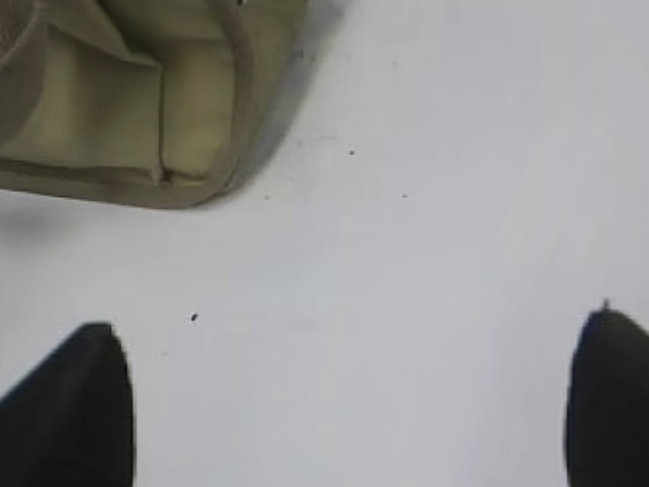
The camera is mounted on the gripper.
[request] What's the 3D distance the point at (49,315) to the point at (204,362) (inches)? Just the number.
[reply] 2.9
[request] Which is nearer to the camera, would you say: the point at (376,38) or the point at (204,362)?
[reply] point at (204,362)
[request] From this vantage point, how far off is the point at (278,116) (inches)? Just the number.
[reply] 17.6
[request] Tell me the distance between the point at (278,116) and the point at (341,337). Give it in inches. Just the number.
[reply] 4.8
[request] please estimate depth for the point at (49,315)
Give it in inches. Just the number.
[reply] 16.0
